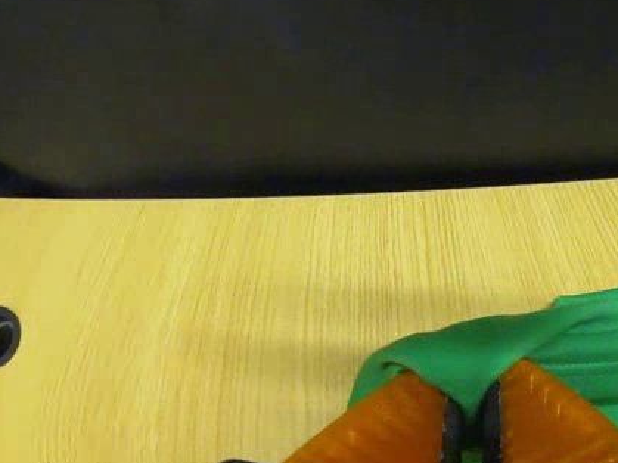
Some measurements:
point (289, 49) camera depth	235 mm
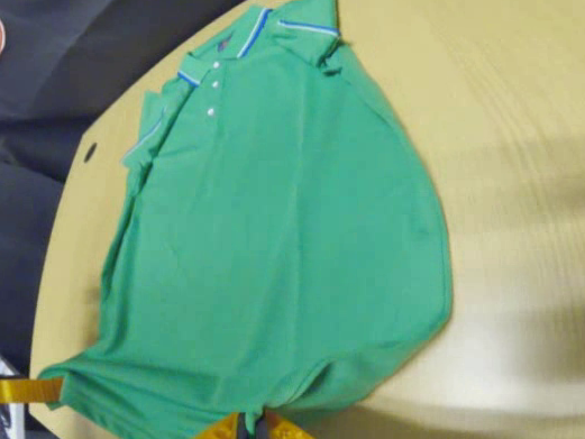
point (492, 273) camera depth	154 mm
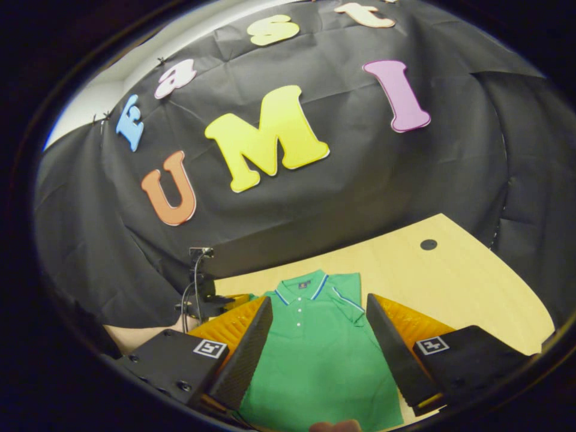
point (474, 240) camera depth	361 mm
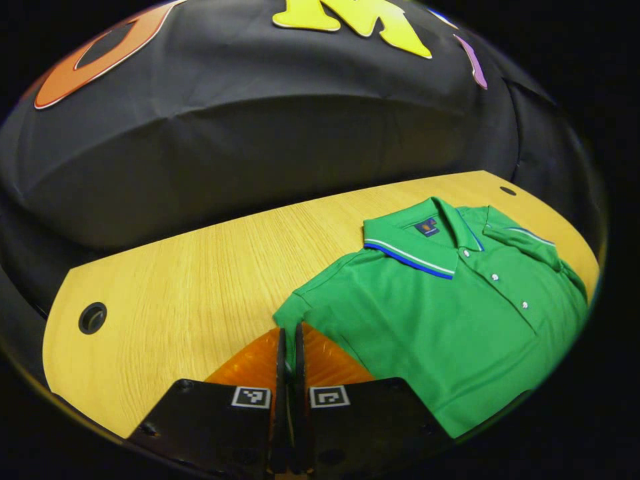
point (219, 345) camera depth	130 mm
